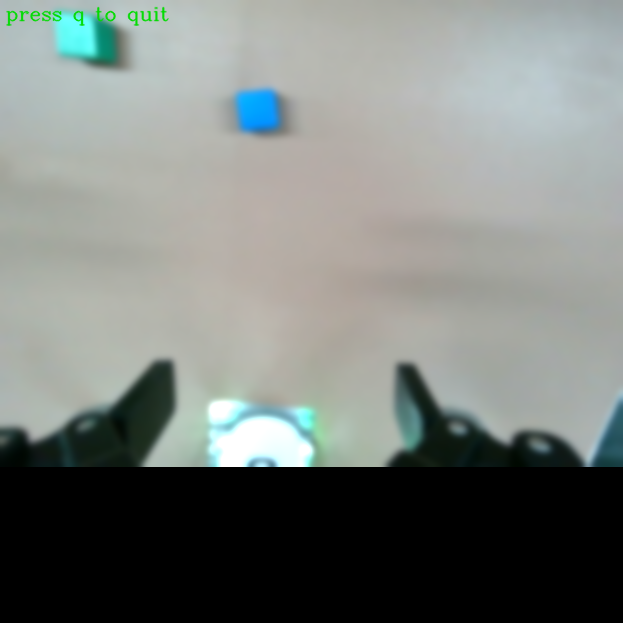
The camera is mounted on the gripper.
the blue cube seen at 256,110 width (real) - 5.3 centimeters
